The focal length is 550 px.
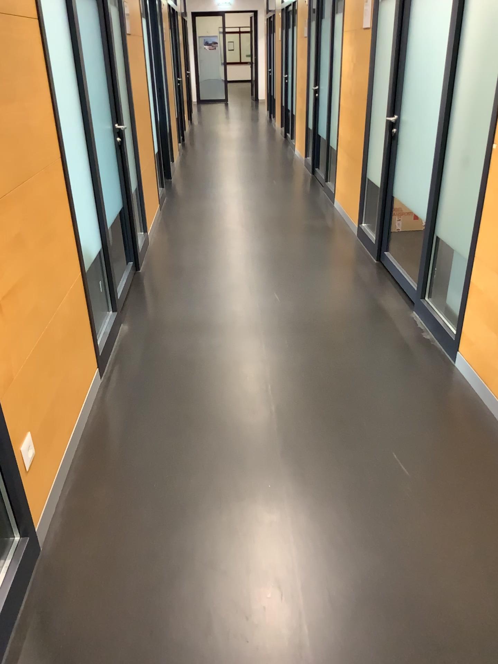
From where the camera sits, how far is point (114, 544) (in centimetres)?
182

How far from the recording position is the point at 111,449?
2.27 m

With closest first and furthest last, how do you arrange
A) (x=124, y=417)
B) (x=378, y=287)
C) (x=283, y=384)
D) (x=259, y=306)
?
(x=124, y=417), (x=283, y=384), (x=259, y=306), (x=378, y=287)

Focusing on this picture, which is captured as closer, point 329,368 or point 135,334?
point 329,368

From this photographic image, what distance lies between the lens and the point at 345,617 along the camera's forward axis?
1570 millimetres

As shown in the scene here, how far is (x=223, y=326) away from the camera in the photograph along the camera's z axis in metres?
3.26

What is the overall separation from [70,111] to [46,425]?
4.42ft

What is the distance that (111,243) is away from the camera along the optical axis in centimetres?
330

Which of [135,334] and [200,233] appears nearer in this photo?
[135,334]

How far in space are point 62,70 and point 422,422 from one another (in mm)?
2111

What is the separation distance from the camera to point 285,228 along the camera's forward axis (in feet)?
16.2

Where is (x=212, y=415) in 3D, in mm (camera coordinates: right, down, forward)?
(-158, 406, 2473)

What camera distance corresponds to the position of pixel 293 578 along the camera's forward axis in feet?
5.54

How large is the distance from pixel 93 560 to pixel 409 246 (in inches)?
139

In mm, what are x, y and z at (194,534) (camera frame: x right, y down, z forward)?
(-180, 706, 1854)

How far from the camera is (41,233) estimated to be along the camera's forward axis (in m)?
1.97

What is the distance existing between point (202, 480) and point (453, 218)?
6.05ft

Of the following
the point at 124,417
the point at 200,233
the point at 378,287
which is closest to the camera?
the point at 124,417

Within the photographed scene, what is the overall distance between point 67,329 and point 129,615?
1.10 metres

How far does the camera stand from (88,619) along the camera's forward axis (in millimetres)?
1582

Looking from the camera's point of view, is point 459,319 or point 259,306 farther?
point 259,306

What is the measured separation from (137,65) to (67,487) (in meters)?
3.35

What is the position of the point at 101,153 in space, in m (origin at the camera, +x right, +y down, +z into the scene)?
(-0.78, -0.91, 2.91)
